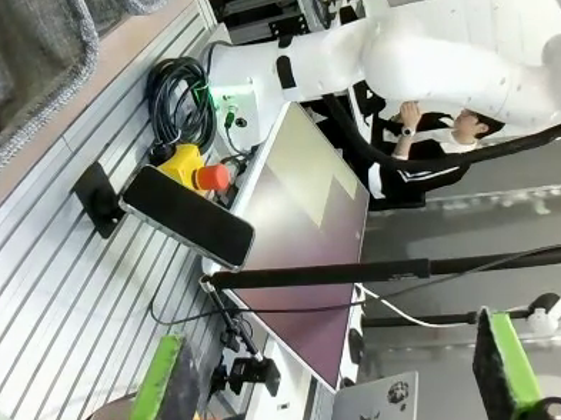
Question: Checking: how far is point x=90, y=335 from my camera right now?
Answer: About 57cm.

Question: Is point x=239, y=6 more remote from the camera than point x=346, y=46?
Answer: Yes.

Question: Tell me the distance from the camera to point x=274, y=89.
Answer: 86cm from the camera.

Question: Of point x=513, y=165 and point x=69, y=263, which one is farther from the camera?
Answer: It's point x=513, y=165.

Question: Find the distance between point x=373, y=239 and the camera.
Answer: Point x=373, y=239 sits about 351cm away.

